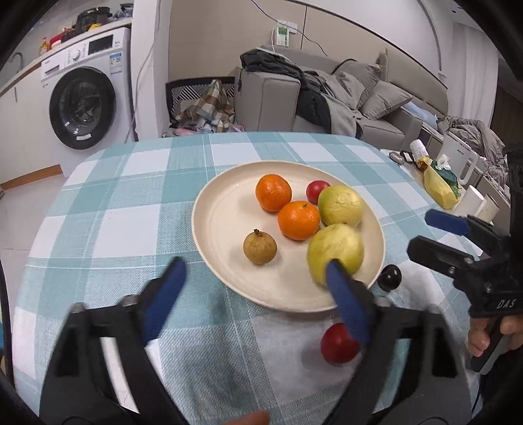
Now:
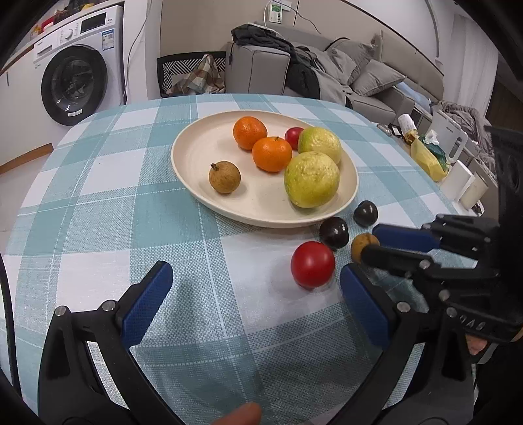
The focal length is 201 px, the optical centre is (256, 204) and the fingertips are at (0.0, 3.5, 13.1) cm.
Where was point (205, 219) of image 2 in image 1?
[235, 305]
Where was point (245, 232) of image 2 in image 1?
[276, 317]
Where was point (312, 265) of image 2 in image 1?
[340, 345]
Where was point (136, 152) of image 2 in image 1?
[149, 208]
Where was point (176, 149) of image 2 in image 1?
[196, 213]
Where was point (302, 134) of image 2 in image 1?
[324, 191]
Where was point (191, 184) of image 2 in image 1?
[216, 263]
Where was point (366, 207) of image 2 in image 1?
[390, 272]
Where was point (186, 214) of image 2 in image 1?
[213, 297]
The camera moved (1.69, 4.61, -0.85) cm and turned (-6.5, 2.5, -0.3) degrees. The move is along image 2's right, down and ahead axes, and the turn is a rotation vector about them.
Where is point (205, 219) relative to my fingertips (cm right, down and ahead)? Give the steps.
Match in image 1: (235, 305)
Lens distortion: too large to triangulate
Depth by eye ≈ 16.2 cm
Right of the camera = (x - centre x) · depth / focal length = (205 - 256) · 16.2 / 201 = -4.1 cm
Down from the camera = (y - centre y) · depth / focal length = (219 - 204) · 16.2 / 201 = 1.2 cm
Offset = (right, down, depth) - fingertips = (-4.1, 1.2, 16.2) - (0.0, 3.5, 13.1) = (-4.1, -2.3, 3.1) cm
Between the fingers? no
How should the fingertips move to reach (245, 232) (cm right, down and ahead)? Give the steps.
Match in image 1: (276, 317)
Lens distortion: too large to triangulate
Depth by eye ≈ 16.1 cm
Right of the camera = (x - centre x) · depth / focal length = (245 - 256) · 16.1 / 201 = -0.9 cm
Down from the camera = (y - centre y) · depth / focal length = (232 - 204) · 16.1 / 201 = 2.2 cm
Offset = (right, down, depth) - fingertips = (-0.9, 2.2, 16.1) - (0.0, 3.5, 13.1) = (-0.9, -1.3, 3.0) cm
Between the fingers? no
